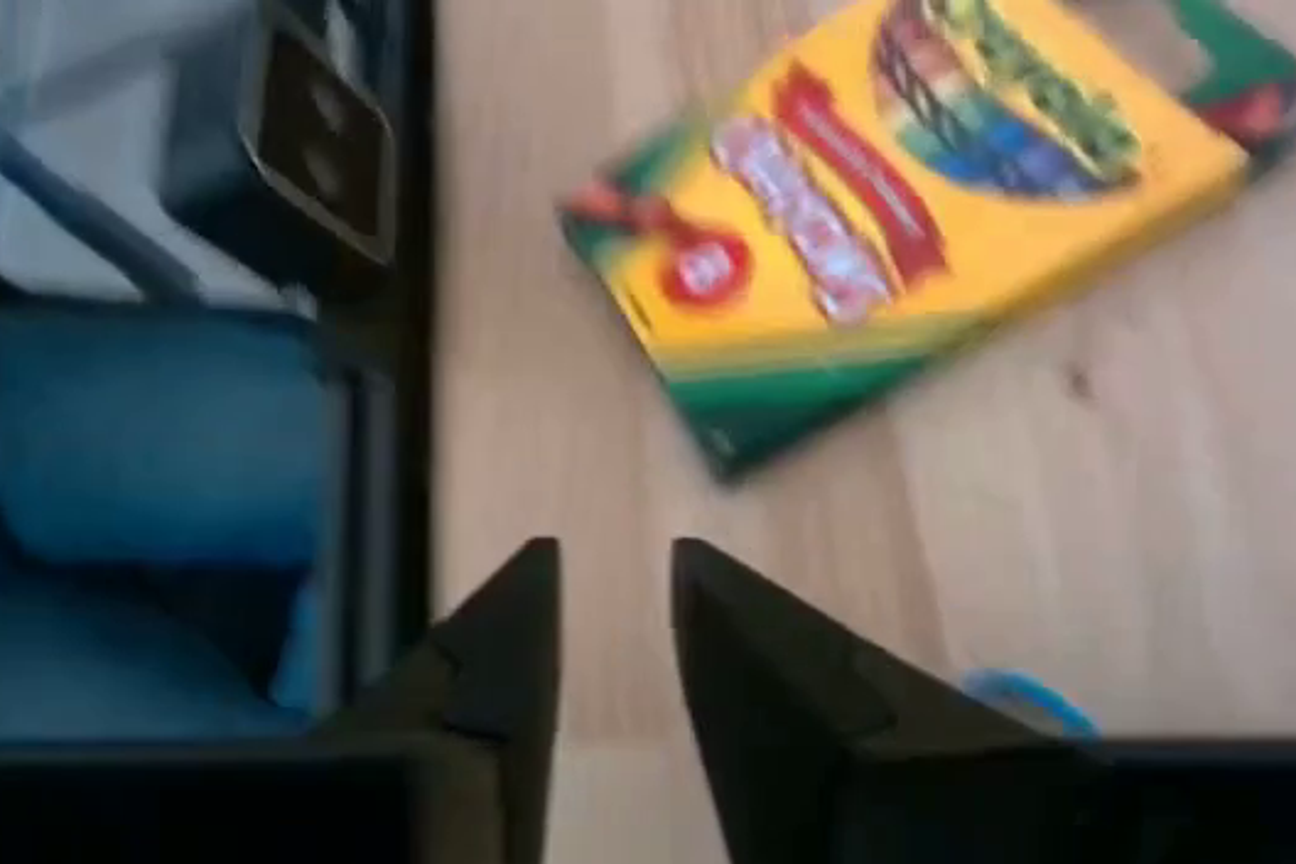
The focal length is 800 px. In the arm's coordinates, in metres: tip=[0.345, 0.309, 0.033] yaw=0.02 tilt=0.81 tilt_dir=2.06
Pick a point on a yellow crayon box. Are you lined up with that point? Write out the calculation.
Yellow crayon box: at (948, 158)
Going straight down, the gripper lands at: (707, 611)
Error right in the picture ≈ 0.053 m
Error up in the picture ≈ 0.077 m
Picture right, in the arm's axes = (cos(yaw), sin(yaw)) = (cos(0.02), sin(0.02)) = (1.000, 0.020)
Picture up, in the arm's axes = (-sin(yaw), cos(yaw)) = (-0.020, 1.000)
Move = error right · picture right + error up · picture up = 0.053 · (1.000, 0.020) + 0.077 · (-0.020, 1.000) = (0.051, 0.078) m
Target = tip + move = (0.345, 0.309) + (0.051, 0.078) = (0.396, 0.387) m
Length of the move = √(0.051² + 0.078²) = 0.093 m
Lined up (within 0.02 m)? 0.093 ≥ 0.02, so no
